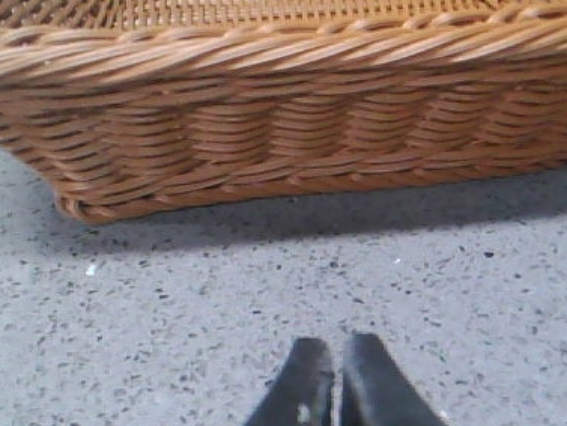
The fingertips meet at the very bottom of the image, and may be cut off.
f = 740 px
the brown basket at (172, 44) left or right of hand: Left.
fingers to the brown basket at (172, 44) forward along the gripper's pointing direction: 0.078 m.
